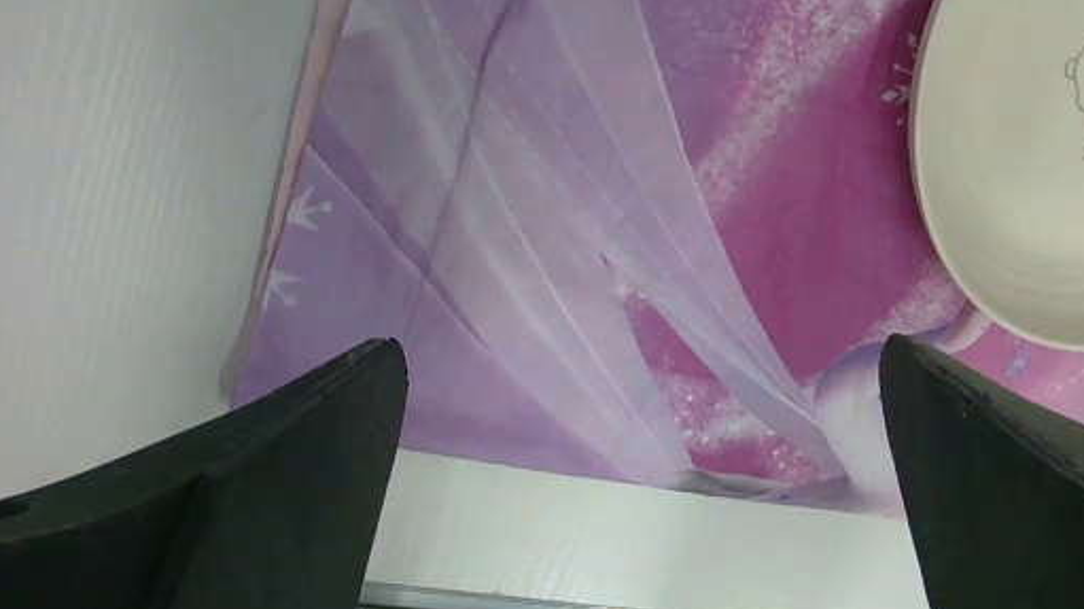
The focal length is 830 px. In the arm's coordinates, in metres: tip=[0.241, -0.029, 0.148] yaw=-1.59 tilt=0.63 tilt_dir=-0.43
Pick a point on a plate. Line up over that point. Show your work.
Plate: pixel (1048, 219)
Going straight down, the gripper lands at: (531, 197)
Offset right in the picture ≈ 0.201 m
Offset up in the picture ≈ -0.022 m
Picture right, in the arm's axes = (cos(yaw), sin(yaw)) = (cos(-1.59), sin(-1.59)) = (-0.019, -1.000)
Picture up, in the arm's axes = (-sin(yaw), cos(yaw)) = (1.000, -0.019)
Move = offset right × picture right + offset up × picture up = 0.201 × (-0.019, -1.000) + (-0.022) × (1.000, -0.019) = (-0.026, -0.201) m
Goal = tip + move = (0.241, -0.029) + (-0.026, -0.201) = (0.215, -0.230) m
Length of the move = √((-0.026)² + (-0.201)²) = 0.203 m
Lined up before moving (within 0.02 m)? 0.203 ≥ 0.02, so no
